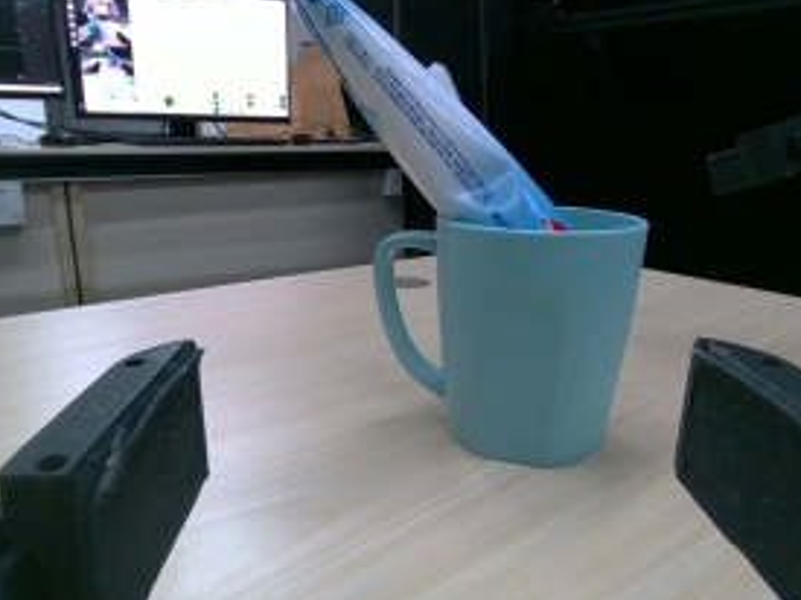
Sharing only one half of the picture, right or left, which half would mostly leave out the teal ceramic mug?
left

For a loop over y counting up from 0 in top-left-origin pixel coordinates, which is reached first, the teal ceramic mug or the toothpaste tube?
the toothpaste tube

